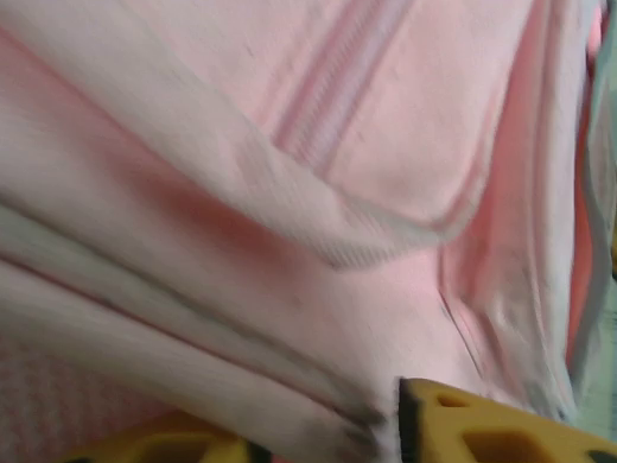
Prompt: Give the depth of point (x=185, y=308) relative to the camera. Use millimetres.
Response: 70 millimetres

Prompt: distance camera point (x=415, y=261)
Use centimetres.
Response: 13 centimetres

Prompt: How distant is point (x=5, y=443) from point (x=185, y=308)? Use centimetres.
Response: 3 centimetres

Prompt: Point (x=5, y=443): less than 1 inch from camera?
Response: No

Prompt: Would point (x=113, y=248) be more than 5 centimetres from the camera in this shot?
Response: Yes

